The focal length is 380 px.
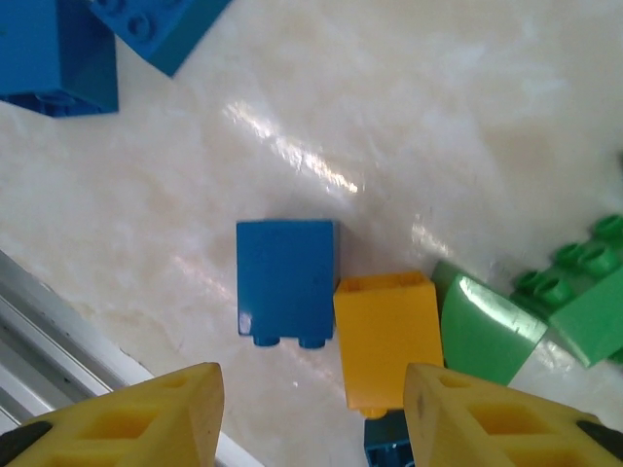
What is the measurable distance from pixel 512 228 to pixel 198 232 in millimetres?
123

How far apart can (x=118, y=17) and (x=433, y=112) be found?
123 mm

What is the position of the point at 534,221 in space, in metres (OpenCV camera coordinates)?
(0.082, -0.006, 0.140)

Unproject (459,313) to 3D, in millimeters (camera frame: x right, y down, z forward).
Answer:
(47, 24, 120)

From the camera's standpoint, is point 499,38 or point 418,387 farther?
point 499,38

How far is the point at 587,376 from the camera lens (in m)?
0.140

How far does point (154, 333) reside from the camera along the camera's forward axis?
6.52 inches

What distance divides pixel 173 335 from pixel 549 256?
153 millimetres

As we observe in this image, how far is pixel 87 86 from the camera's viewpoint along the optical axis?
0.145m

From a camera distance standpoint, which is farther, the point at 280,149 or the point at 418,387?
the point at 280,149

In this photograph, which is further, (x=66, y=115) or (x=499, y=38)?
(x=66, y=115)

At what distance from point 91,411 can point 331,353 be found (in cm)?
10.1

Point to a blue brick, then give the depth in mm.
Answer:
(287,292), 126 mm

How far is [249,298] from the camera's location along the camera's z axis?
127mm

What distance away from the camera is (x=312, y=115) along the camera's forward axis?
0.150m

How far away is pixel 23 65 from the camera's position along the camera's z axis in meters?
0.134

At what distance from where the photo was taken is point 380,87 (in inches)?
5.74

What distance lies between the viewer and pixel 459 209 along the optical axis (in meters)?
0.144

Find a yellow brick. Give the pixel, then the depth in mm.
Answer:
[384,341], 119 mm
